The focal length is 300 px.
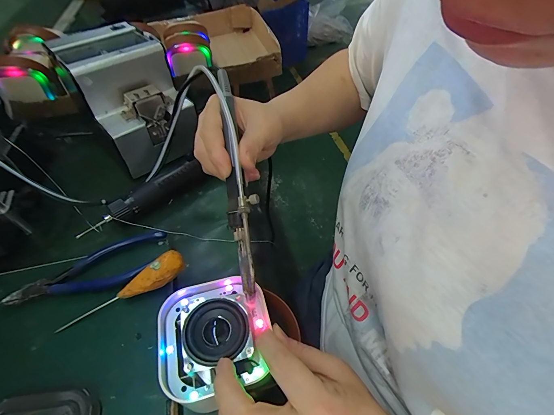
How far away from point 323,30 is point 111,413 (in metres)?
2.862

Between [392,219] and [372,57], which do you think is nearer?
[392,219]

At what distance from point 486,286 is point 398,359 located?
8.0cm

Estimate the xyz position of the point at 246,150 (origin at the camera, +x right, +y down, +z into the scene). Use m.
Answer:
(-0.026, -0.049, 0.258)

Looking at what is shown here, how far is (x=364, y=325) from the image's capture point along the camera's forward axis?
0.281 m

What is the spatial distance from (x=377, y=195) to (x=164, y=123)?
0.320m

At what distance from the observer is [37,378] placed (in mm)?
250

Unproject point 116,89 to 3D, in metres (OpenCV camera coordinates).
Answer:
(-0.217, -0.161, 0.407)

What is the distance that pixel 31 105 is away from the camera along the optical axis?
1.695 feet

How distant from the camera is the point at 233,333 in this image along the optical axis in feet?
0.777

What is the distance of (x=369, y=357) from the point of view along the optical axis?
279mm

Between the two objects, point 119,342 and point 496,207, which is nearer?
point 496,207

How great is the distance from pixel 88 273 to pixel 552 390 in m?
0.372

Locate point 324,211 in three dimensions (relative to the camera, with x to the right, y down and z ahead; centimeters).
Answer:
(21.1, 1.7, 134.4)

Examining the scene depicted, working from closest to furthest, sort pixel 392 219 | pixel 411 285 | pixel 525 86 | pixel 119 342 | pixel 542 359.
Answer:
1. pixel 542 359
2. pixel 525 86
3. pixel 411 285
4. pixel 392 219
5. pixel 119 342

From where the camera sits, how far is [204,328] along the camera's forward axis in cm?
24.1

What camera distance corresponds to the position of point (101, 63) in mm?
379

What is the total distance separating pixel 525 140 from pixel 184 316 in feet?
0.830

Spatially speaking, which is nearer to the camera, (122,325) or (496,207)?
(496,207)

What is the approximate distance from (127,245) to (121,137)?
0.149 m

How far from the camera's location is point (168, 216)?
15.79 inches

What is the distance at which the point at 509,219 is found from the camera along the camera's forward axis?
15.8 centimetres

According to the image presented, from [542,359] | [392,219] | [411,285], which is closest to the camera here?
[542,359]
